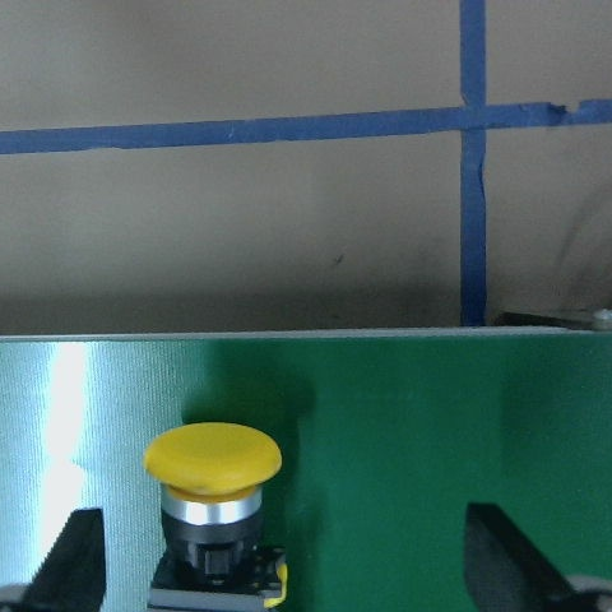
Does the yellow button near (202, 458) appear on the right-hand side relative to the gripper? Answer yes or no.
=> No.
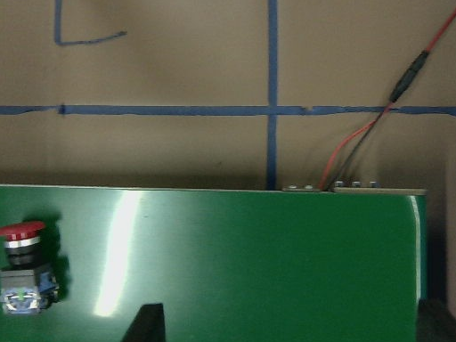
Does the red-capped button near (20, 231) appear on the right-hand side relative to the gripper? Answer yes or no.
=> No.
